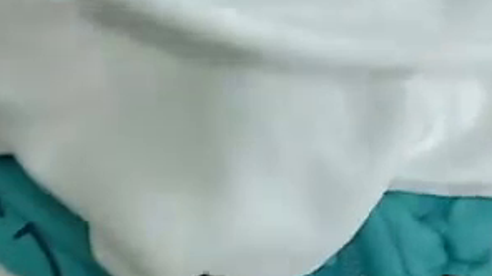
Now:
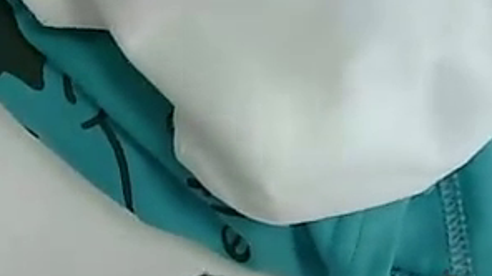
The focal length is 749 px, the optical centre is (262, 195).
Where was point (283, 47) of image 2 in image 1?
[166, 161]
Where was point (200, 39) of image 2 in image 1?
[93, 162]
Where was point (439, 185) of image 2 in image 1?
[339, 259]
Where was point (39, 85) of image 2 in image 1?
out of view
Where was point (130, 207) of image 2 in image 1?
out of view
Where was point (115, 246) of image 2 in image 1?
out of view
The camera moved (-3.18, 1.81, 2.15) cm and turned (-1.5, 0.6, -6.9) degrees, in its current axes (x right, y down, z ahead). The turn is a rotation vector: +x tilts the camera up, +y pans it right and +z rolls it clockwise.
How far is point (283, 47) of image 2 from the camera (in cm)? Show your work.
In image 1: (166, 161)
Lens distortion: small
Corrected for the turn = (166, 161) rotated by (1.5, -0.6, 6.9) degrees = (164, 130)
Parallax in x = 164 - 283 = -119 px
Pixels from centre = 164 - 262 = -98 px
Depth = (focal length · move right - pixels from centre · move ahead) / parallax = (749 · (-3.18) - (-98) · 2.15) / (-119) = (-2381.82 - (-210.7)) / (-119) = -2171.12 / (-119) = 18.2 cm
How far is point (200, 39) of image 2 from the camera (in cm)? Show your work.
In image 1: (93, 162)
Lens distortion: small
Corrected for the turn = (93, 162) rotated by (1.5, -0.6, 6.9) degrees = (91, 122)
Parallax in x = 91 - 200 = -109 px
Pixels from centre = 91 - 262 = -171 px
Depth = (focal length · move right - pixels from centre · move ahead) / parallax = (749 · (-3.18) - (-171) · 2.15) / (-109) = (-2381.82 - (-367.65)) / (-109) = -2014.17 / (-109) = 18.5 cm
